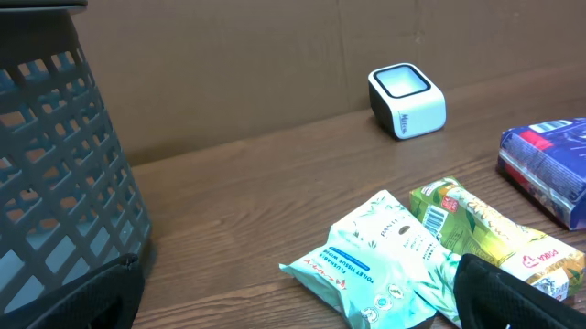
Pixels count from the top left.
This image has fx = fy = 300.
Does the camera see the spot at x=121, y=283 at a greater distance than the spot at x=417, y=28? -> no
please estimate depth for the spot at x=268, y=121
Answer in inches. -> 24.8 in
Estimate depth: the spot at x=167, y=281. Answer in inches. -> 12.9 in
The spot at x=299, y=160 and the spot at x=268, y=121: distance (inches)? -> 6.7 in
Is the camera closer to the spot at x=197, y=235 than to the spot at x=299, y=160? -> yes
